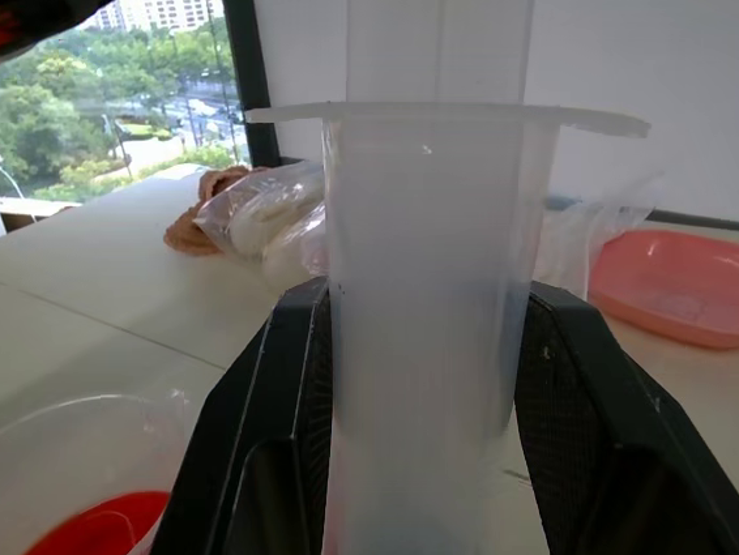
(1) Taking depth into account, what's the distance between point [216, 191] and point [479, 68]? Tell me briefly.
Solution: Going straight from point [216, 191] to point [479, 68] covers 0.523 m.
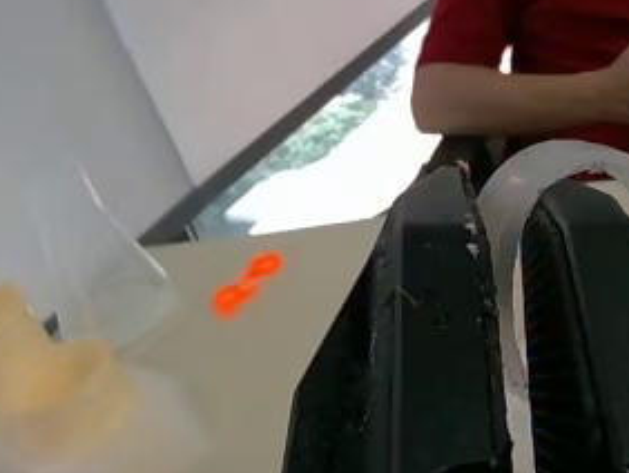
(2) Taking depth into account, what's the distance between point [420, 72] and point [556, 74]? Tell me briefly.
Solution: Going straight from point [420, 72] to point [556, 74] covers 0.177 m.
